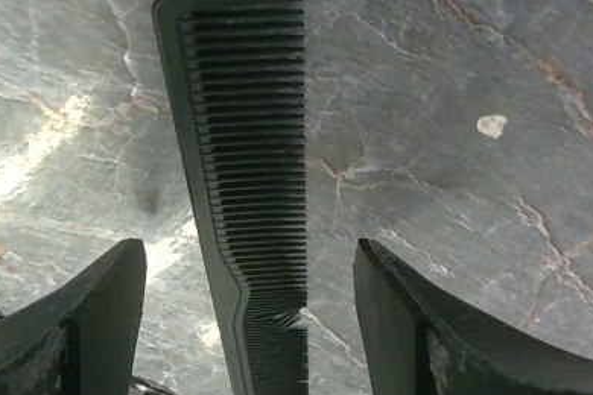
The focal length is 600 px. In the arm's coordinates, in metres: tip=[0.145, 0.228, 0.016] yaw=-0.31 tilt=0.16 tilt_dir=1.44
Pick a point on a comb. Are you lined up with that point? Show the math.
Comb: pixel (242, 199)
Going straight down, the gripper lands at: (250, 229)
Gap right in the picture: about -0.001 m
Gap up in the picture: about 0.011 m
Picture right, in the arm's axes = (cos(yaw), sin(yaw)) = (cos(-0.31), sin(-0.31)) = (0.952, -0.305)
Picture up, in the arm's axes = (-sin(yaw), cos(yaw)) = (0.305, 0.952)
Move = gap right * picture right + gap up * picture up = -0.001 * (0.952, -0.305) + 0.011 * (0.305, 0.952) = (0.002, 0.011) m
Goal = tip + move = (0.145, 0.228) + (0.002, 0.011) = (0.147, 0.239) m
Length of the move = sqrt(0.002^2 + 0.011^2) = 0.011 m
Lined up (within 0.02 m)? 0.011 < 0.02, so yes
